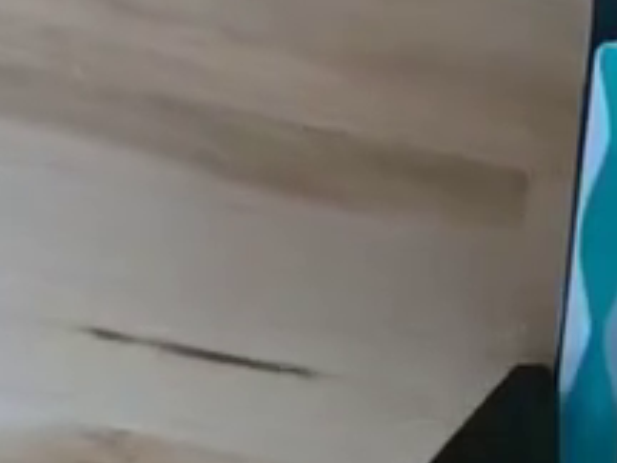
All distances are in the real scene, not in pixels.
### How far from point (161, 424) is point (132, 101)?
Approx. 4.1 cm

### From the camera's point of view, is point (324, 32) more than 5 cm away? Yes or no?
Yes

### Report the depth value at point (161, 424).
Approx. 12.2 cm

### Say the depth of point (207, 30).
Approx. 10.4 cm

